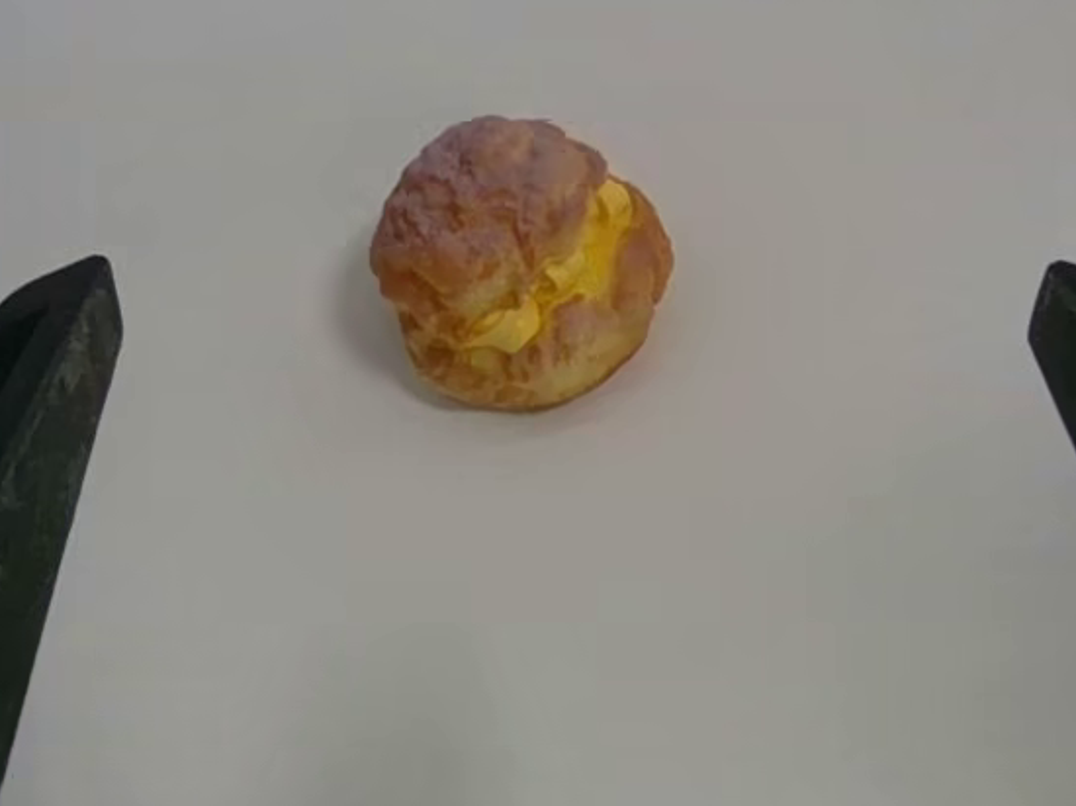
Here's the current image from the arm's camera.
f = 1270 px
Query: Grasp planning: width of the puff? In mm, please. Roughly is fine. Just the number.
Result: 74
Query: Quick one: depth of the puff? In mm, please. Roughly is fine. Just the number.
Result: 308
